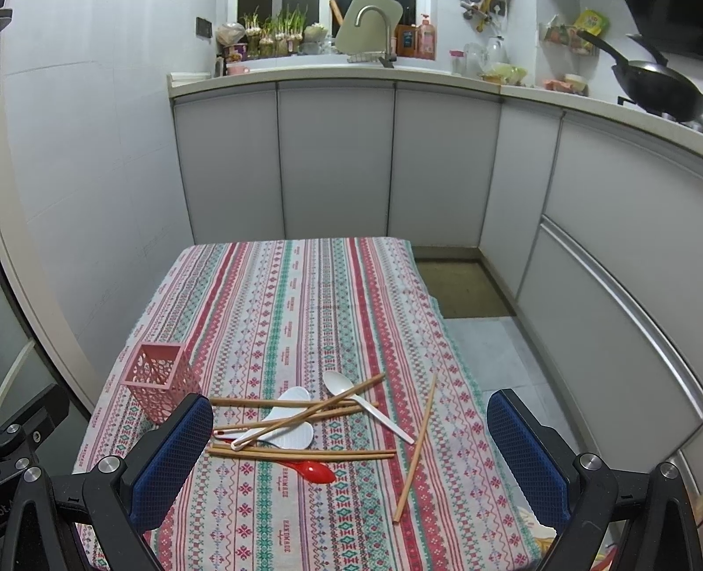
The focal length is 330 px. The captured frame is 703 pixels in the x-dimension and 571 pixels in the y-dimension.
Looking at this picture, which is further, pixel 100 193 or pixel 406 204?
pixel 406 204

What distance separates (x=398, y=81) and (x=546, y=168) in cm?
55.6

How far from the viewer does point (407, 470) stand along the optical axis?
14.08 inches

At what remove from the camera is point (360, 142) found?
1050mm

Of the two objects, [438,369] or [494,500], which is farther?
[438,369]

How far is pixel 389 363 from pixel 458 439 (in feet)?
0.537

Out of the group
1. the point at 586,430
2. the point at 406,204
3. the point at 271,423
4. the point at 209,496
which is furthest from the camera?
the point at 406,204

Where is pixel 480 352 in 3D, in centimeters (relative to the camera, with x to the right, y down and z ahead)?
(38.9, 17.3, 95.1)

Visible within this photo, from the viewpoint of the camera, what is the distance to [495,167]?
1093 mm

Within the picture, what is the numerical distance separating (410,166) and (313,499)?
1.081 meters

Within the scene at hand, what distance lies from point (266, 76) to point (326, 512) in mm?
1149

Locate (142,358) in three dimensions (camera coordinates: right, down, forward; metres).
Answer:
(-0.289, 0.086, 0.374)

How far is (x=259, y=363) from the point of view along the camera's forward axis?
492 millimetres

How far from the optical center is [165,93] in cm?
82.7

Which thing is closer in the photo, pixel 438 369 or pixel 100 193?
pixel 438 369

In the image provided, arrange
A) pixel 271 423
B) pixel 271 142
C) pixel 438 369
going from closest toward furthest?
1. pixel 271 423
2. pixel 438 369
3. pixel 271 142

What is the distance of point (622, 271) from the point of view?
1.701 ft

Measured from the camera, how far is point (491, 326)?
3.418 feet

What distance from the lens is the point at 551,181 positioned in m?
0.761

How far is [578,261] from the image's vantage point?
67.2 cm

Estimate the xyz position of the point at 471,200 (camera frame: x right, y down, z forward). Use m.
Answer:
(0.461, -0.376, 1.190)

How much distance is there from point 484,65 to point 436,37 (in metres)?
0.290

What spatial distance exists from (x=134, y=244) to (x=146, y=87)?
1.663 ft
